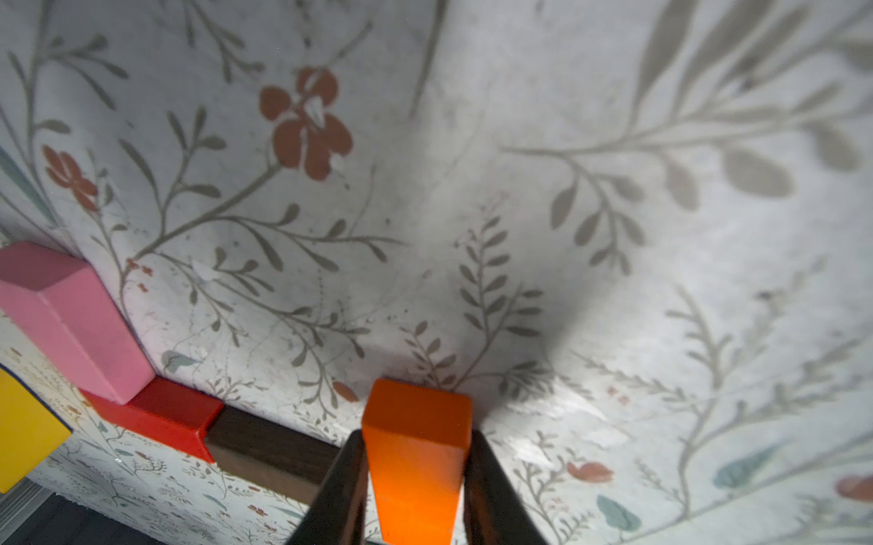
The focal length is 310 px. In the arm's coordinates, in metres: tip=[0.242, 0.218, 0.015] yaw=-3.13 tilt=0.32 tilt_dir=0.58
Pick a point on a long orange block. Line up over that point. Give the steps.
Long orange block: at (416, 448)
Where the gripper would land: (425, 441)
Error right in the image ≈ 0.000 m
Error up in the image ≈ 0.011 m, after correcting for the viewing angle (in raw pixels, the point is below the landing spot)
Image right, in the arm's axes = (cos(yaw), sin(yaw)) = (cos(-3.13), sin(-3.13)) = (-1.000, -0.012)
Image up, in the arm's axes = (-sin(yaw), cos(yaw)) = (0.012, -1.000)
Move = error right × image right + error up × image up = 0.000 × (-1.000, -0.012) + 0.011 × (0.012, -1.000) = (0.000, -0.011) m
Target = tip + move = (0.242, 0.218) + (0.000, -0.011) = (0.242, 0.207) m
Distance to move = √(0.000² + (-0.011)²) = 0.011 m
Lined up already (within 0.02 m)? 0.011 < 0.02, so yes
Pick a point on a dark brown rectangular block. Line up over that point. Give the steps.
Dark brown rectangular block: at (269, 453)
Where the gripper would land: (425, 441)
Error right in the image ≈ -0.064 m
Error up in the image ≈ -0.036 m
Image right, in the arm's axes = (cos(yaw), sin(yaw)) = (cos(-3.13), sin(-3.13)) = (-1.000, -0.012)
Image up, in the arm's axes = (-sin(yaw), cos(yaw)) = (0.012, -1.000)
Move = error right × image right + error up × image up = -0.064 × (-1.000, -0.012) + (-0.036) × (0.012, -1.000) = (0.064, 0.037) m
Target = tip + move = (0.242, 0.218) + (0.064, 0.037) = (0.306, 0.255) m
Distance to move = √(0.064² + 0.037²) = 0.074 m
Lined up already (within 0.02 m)? 0.074 ≥ 0.02, so no
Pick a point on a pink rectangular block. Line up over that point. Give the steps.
Pink rectangular block: at (71, 320)
Where the gripper would land: (425, 441)
Error right in the image ≈ -0.120 m
Error up in the image ≈ 0.023 m
Image right, in the arm's axes = (cos(yaw), sin(yaw)) = (cos(-3.13), sin(-3.13)) = (-1.000, -0.012)
Image up, in the arm's axes = (-sin(yaw), cos(yaw)) = (0.012, -1.000)
Move = error right × image right + error up × image up = -0.120 × (-1.000, -0.012) + 0.023 × (0.012, -1.000) = (0.120, -0.022) m
Target = tip + move = (0.242, 0.218) + (0.120, -0.022) = (0.362, 0.196) m
Distance to move = √(0.120² + (-0.022)²) = 0.122 m
Lined up already (within 0.02 m)? 0.122 ≥ 0.02, so no
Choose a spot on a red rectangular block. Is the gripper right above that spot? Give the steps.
Red rectangular block: at (156, 415)
Where the gripper would land: (425, 441)
Error right in the image ≈ -0.114 m
Error up in the image ≈ -0.027 m, after correcting for the viewing angle (in raw pixels, the point is above the landing spot)
Image right, in the arm's axes = (cos(yaw), sin(yaw)) = (cos(-3.13), sin(-3.13)) = (-1.000, -0.012)
Image up, in the arm's axes = (-sin(yaw), cos(yaw)) = (0.012, -1.000)
Move = error right × image right + error up × image up = -0.114 × (-1.000, -0.012) + (-0.027) × (0.012, -1.000) = (0.114, 0.028) m
Target = tip + move = (0.242, 0.218) + (0.114, 0.028) = (0.356, 0.246) m
Distance to move = √(0.114² + 0.028²) = 0.117 m
Lined up (within 0.02 m)? 0.117 ≥ 0.02, so no
